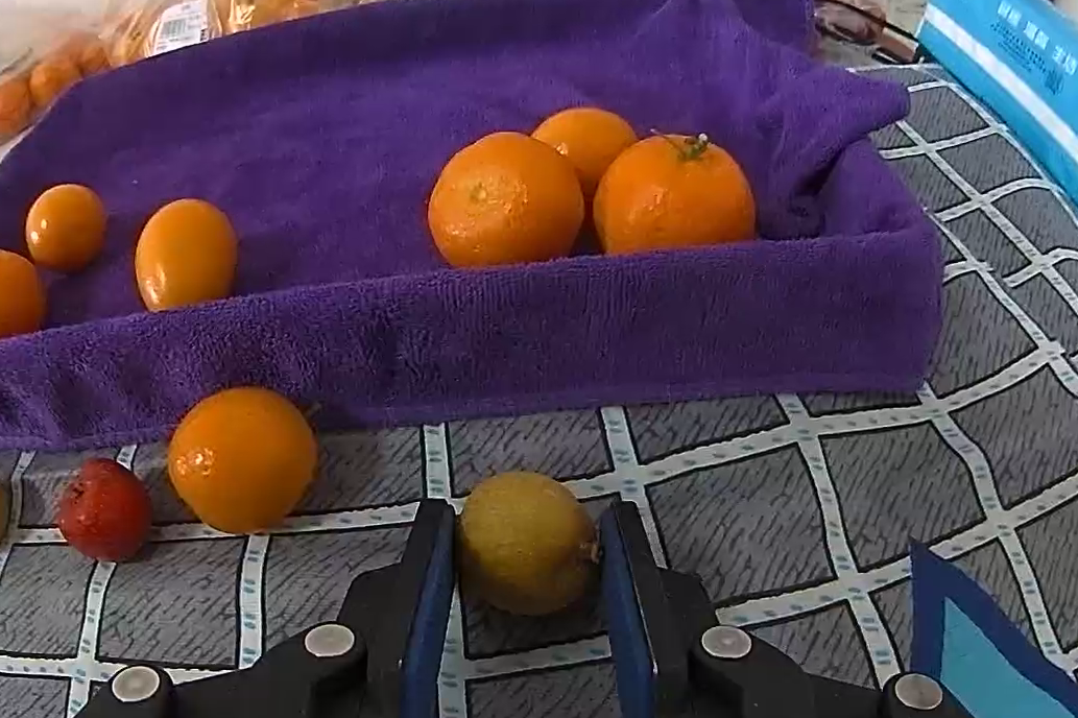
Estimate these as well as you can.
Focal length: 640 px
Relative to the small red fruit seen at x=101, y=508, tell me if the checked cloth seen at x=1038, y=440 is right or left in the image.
right
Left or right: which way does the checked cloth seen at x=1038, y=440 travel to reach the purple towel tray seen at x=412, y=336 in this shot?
left
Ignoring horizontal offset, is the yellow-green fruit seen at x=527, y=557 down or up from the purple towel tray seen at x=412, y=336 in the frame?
down
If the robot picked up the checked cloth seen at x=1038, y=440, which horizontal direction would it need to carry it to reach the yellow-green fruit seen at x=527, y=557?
left
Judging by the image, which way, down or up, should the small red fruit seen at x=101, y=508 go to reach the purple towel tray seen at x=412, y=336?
up
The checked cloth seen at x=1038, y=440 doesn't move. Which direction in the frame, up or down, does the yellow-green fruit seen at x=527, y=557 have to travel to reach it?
up
